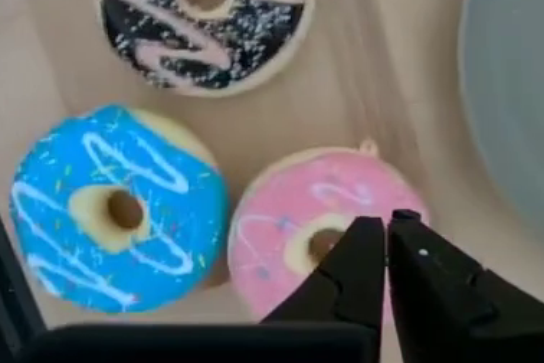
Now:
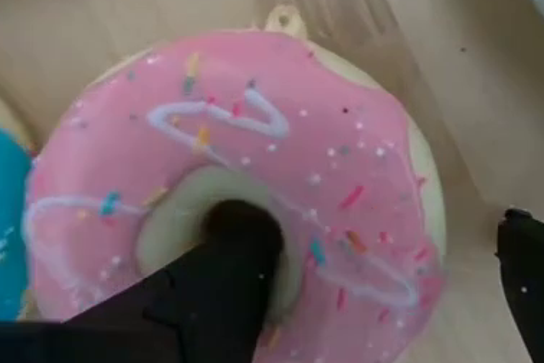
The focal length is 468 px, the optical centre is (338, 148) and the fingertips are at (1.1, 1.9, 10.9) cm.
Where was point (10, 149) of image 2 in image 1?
[223, 185]
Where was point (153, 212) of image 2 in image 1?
[300, 229]
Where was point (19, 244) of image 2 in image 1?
[225, 233]
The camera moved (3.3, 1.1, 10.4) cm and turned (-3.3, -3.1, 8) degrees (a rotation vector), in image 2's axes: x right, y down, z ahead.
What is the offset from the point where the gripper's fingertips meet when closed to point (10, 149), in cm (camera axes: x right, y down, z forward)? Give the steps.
Match in image 1: (223, 185)
Lens distortion: small
Corrected for the turn = (223, 185) rotated by (3.3, 3.1, -8) degrees = (254, 171)
Shift in x = 254 - 10 = 244 px
Pixels from centre = 254 - 338 = -84 px
Depth = (focal length × move right - pixels from centre × move ahead) / shift = (468 × 3.3 - (-84) × 10.4) / 244 = (1544.4 - (-873.6)) / 244 = 2418 / 244 = 9.9 cm
Right of the camera = (x - centre x) × depth / focal length = (10 - 338) × 9.9 / 468 = -6.9 cm
Down from the camera = (y - centre y) × depth / focal length = (149 - 148) × 9.9 / 468 = 0.0 cm
From the fingertips = (right, down, depth) - fingertips = (-6.9, 0.0, 9.9) - (1.1, 1.9, 10.9) = (-8.0, -1.9, -1.0) cm
Between the fingers? no
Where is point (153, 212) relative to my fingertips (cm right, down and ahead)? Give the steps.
Match in image 1: (300, 229)
Lens distortion: small
Corrected for the turn = (300, 229) rotated by (3.3, 3.1, -8) degrees = (335, 204)
Shift in x = 335 - 153 = 182 px
Pixels from centre = 335 - 338 = -3 px
Depth = (focal length × move right - pixels from centre × move ahead) / shift = (468 × 3.3 - (-3) × 10.4) / 182 = (1544.4 - (-31.2)) / 182 = 1575.6 / 182 = 8.7 cm
Right of the camera = (x - centre x) × depth / focal length = (153 - 338) × 8.7 / 468 = -3.4 cm
Down from the camera = (y - centre y) × depth / focal length = (212 - 148) × 8.7 / 468 = 1.2 cm
From the fingertips = (right, down, depth) - fingertips = (-3.4, 1.2, 8.7) - (1.1, 1.9, 10.9) = (-4.5, -0.7, -2.2) cm
Between the fingers? maybe
